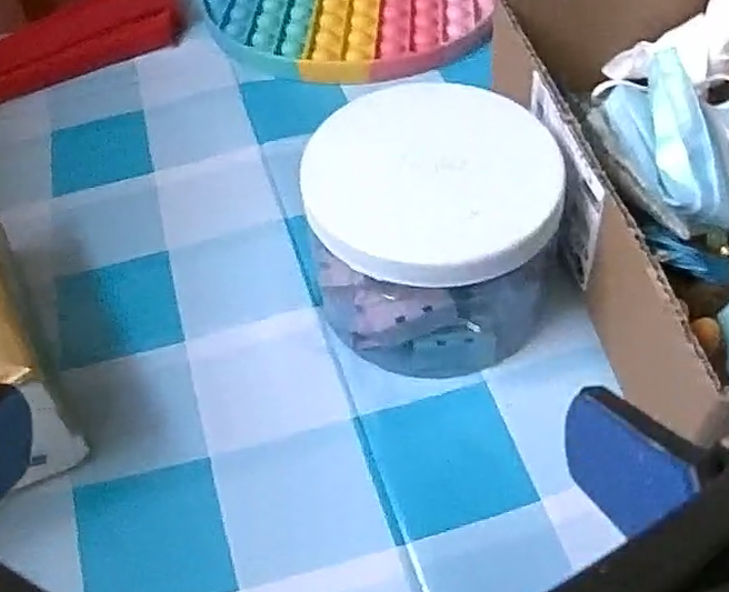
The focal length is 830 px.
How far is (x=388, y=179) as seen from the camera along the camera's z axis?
0.959 ft

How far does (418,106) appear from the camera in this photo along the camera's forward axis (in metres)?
0.32

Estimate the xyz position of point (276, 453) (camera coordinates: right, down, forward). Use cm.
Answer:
(-3.2, 5.9, 30.1)

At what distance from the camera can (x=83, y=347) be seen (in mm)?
335

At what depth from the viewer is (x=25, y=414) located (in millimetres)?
122

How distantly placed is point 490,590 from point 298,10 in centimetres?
35.0

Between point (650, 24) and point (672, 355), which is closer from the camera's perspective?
point (672, 355)

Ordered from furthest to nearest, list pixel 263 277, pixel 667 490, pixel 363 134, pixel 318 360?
pixel 263 277 → pixel 318 360 → pixel 363 134 → pixel 667 490

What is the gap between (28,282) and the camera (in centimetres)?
35.9

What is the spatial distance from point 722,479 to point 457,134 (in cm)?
23.2

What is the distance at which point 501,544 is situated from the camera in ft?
0.90

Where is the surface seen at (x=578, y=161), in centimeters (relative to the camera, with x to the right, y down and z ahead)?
(8.1, -4.9, 30.1)

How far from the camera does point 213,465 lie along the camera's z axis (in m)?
0.30

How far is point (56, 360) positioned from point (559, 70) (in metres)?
0.27

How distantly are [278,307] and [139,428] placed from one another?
7.7 cm

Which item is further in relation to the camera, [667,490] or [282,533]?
[282,533]

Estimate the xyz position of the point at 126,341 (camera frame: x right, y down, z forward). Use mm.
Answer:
(-99, 20, 337)

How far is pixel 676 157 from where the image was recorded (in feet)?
0.99

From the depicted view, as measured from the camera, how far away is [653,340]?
266 mm

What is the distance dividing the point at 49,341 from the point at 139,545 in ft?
0.35

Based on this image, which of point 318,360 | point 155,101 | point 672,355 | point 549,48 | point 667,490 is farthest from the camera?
point 155,101

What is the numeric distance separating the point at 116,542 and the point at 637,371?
194mm

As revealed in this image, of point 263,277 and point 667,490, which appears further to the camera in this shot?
point 263,277
